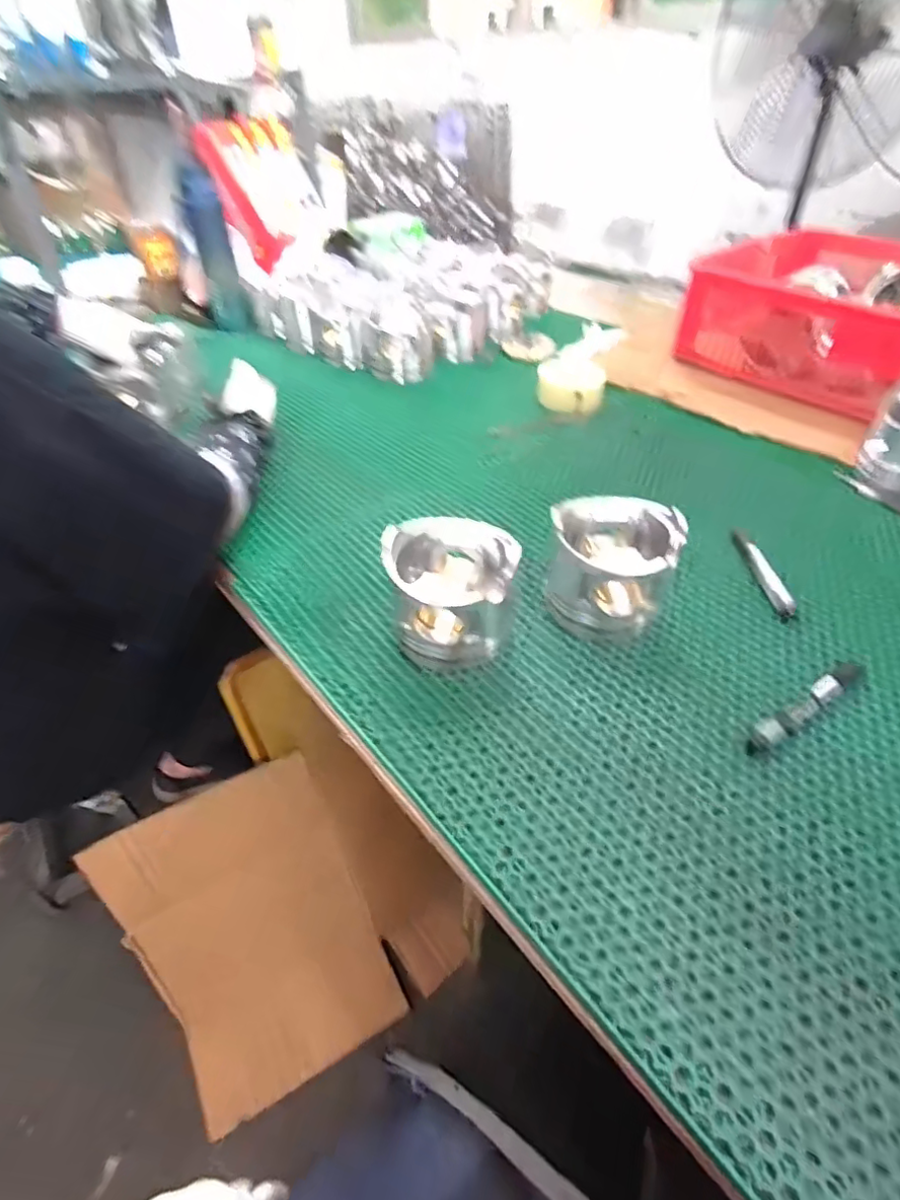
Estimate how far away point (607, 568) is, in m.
0.51
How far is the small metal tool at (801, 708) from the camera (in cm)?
48.9
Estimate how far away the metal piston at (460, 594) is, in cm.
52.5
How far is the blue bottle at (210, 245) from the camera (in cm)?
113.4
